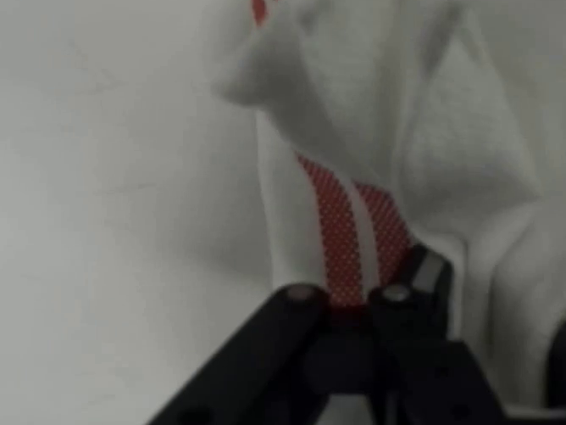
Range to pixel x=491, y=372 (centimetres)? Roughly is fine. Pixel x=491, y=372 sits about 10 cm away.
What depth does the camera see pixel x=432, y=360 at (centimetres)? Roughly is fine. Pixel x=432, y=360 sits about 10 cm away.
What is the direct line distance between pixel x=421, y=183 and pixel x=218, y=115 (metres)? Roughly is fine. Around 0.07 m.
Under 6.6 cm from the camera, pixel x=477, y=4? no
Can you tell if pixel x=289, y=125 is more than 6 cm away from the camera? yes
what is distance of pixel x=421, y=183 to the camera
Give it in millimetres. I'd estimate 144 mm.
